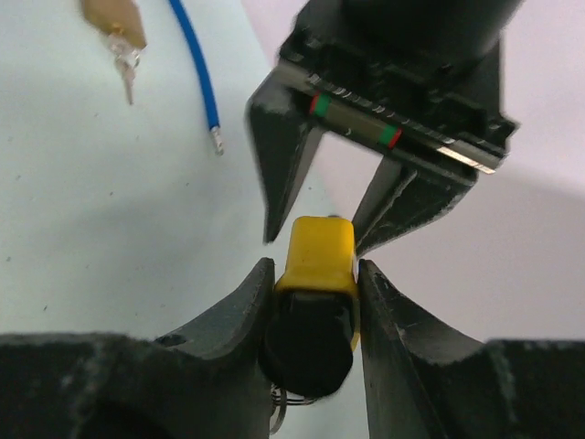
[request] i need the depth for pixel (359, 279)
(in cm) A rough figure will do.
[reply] 12 cm
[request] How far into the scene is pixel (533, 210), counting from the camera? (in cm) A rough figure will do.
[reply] 65 cm
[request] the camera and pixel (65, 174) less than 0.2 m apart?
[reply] nope
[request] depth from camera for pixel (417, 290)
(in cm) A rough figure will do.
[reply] 75 cm
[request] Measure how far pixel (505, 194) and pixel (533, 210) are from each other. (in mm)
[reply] 57 mm
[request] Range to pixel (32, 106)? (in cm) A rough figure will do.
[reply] 26 cm
